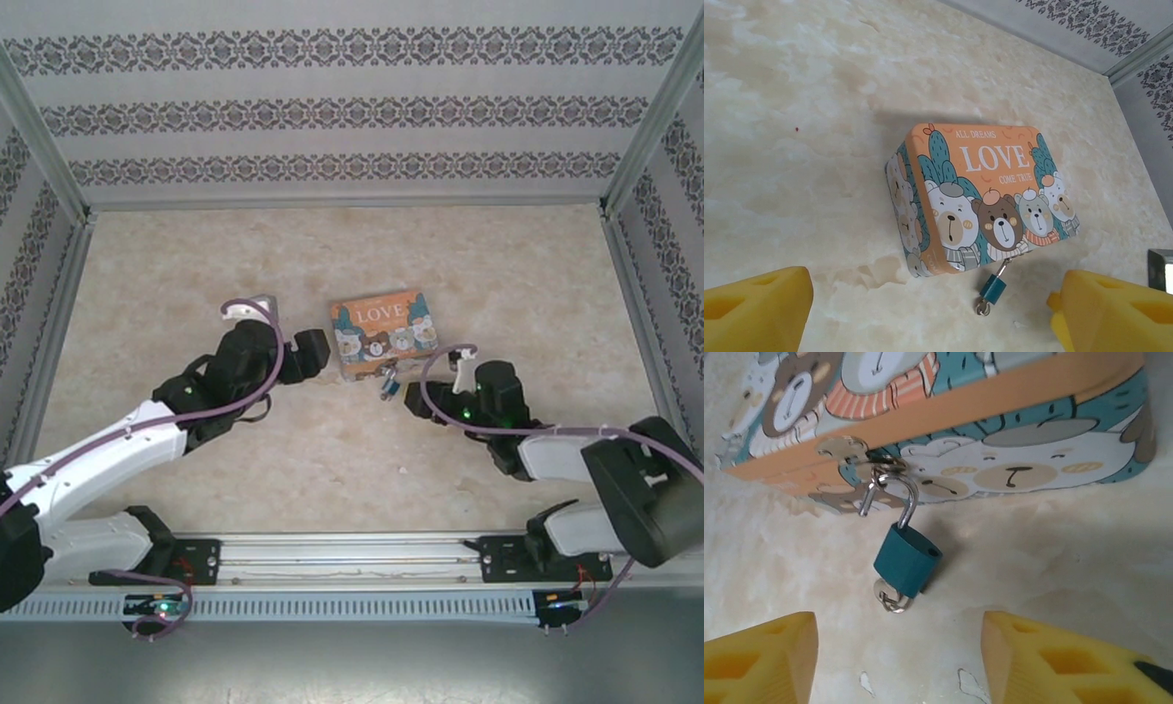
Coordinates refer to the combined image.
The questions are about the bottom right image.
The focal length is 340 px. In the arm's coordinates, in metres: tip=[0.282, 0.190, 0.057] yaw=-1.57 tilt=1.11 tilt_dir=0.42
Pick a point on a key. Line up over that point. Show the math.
Key: pixel (893, 596)
Going straight down, the gripper lands at: (980, 643)
Offset right in the picture ~ -0.040 m
Offset up in the picture ~ 0.023 m
Picture right, in the arm's axes = (cos(yaw), sin(yaw)) = (cos(-1.57), sin(-1.57)) = (0.001, -1.000)
Picture up, in the arm's axes = (-sin(yaw), cos(yaw)) = (1.000, 0.001)
Move = offset right * picture right + offset up * picture up = -0.040 * (0.001, -1.000) + 0.023 * (1.000, 0.001) = (0.023, 0.040) m
Target = tip + move = (0.282, 0.190) + (0.023, 0.040) = (0.305, 0.230) m
Length of the move = sqrt(0.023**2 + 0.040**2) = 0.046 m
Lined up before moving (within 0.02 m)? 0.046 >= 0.02, so no
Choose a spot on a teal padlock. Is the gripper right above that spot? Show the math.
Teal padlock: pixel (908, 559)
Going straight down, the gripper lands at: (980, 643)
Offset right in the picture ~ -0.018 m
Offset up in the picture ~ 0.032 m
Picture right, in the arm's axes = (cos(yaw), sin(yaw)) = (cos(-1.57), sin(-1.57)) = (0.001, -1.000)
Picture up, in the arm's axes = (-sin(yaw), cos(yaw)) = (1.000, 0.001)
Move = offset right * picture right + offset up * picture up = -0.018 * (0.001, -1.000) + 0.032 * (1.000, 0.001) = (0.032, 0.018) m
Target = tip + move = (0.282, 0.190) + (0.032, 0.018) = (0.314, 0.208) m
Length of the move = sqrt(0.032**2 + 0.018**2) = 0.037 m
Lined up (within 0.02 m)? 0.037 >= 0.02, so no
